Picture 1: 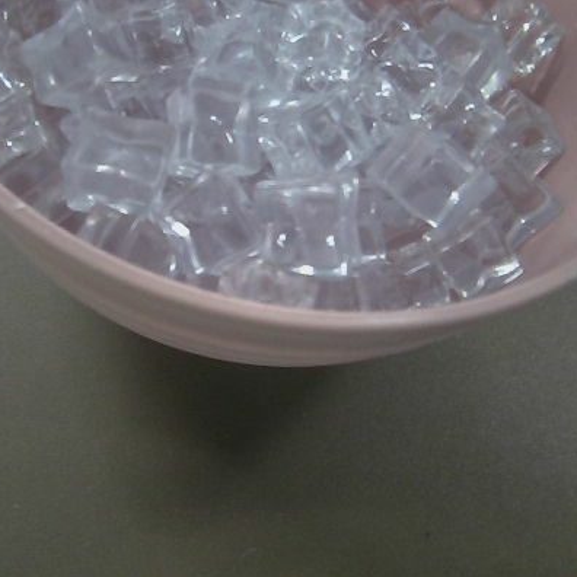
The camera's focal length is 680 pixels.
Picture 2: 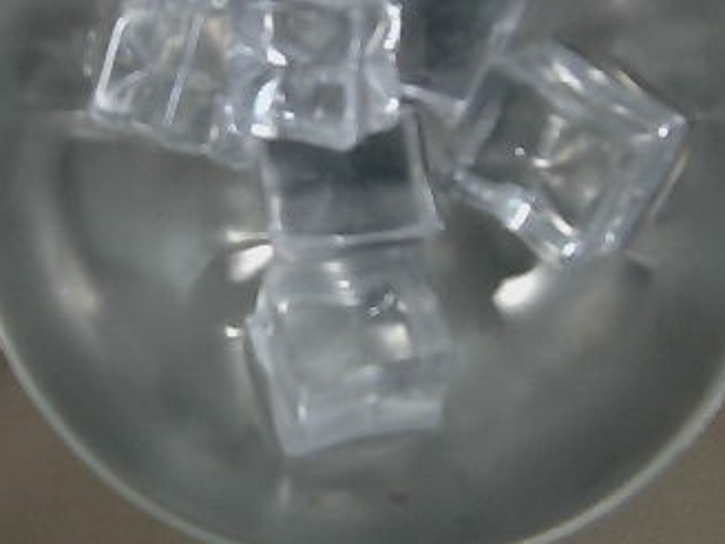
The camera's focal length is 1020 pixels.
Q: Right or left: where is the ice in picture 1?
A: left
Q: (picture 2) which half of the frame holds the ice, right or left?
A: right
